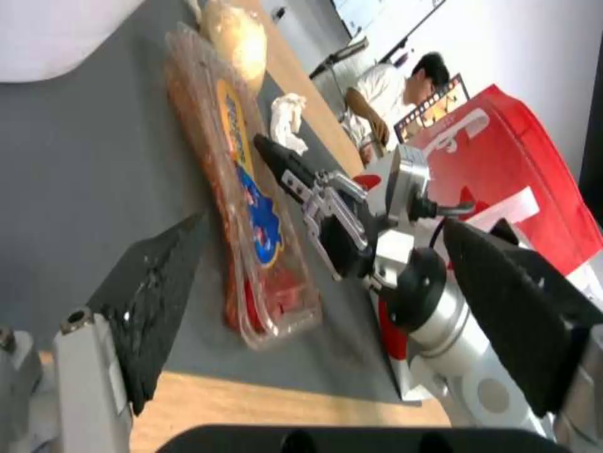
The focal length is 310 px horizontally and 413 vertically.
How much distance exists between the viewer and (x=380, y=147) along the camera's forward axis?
197.0cm

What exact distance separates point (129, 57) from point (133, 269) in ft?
0.641

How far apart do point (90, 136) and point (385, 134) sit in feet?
6.405

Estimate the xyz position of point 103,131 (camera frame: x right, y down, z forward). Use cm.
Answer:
(-12.1, -4.4, 18.5)

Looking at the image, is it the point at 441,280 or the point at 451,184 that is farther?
the point at 451,184

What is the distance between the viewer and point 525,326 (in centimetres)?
8.0

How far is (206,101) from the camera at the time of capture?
0.232 metres

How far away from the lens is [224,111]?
0.249 metres

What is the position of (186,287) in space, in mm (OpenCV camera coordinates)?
(-40, 16, 107)

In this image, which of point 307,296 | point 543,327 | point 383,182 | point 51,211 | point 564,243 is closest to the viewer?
point 543,327

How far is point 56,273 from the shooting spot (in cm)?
13.6

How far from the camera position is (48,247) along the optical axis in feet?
0.449

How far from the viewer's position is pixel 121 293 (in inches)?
3.11

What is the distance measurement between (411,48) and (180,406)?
3.767 m

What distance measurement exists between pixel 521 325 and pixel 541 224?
336mm

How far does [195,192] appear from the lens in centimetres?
23.8

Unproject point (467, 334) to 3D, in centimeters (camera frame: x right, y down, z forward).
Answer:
(14.3, 6.8, 25.9)

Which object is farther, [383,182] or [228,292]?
[383,182]

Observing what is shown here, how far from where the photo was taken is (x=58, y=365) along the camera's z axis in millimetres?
64

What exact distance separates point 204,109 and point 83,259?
0.384 ft

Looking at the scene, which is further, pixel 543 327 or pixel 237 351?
pixel 237 351

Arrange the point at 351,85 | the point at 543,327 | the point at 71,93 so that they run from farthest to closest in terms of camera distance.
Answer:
1. the point at 351,85
2. the point at 71,93
3. the point at 543,327

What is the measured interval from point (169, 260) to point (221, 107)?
0.174 metres
